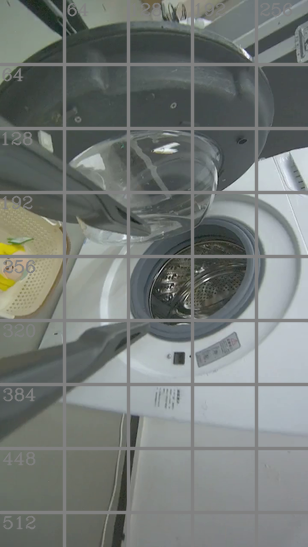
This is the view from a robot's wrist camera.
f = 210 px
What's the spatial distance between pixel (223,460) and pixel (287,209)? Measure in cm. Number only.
79.2

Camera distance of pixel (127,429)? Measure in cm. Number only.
87.8

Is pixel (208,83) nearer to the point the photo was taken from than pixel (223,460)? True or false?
true

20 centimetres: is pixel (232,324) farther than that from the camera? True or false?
true

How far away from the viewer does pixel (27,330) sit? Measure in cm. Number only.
62.3

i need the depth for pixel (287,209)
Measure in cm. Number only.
42.8

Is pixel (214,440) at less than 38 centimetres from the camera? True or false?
false

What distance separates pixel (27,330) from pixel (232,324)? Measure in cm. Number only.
58.8

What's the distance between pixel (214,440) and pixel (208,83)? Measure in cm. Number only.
94.3

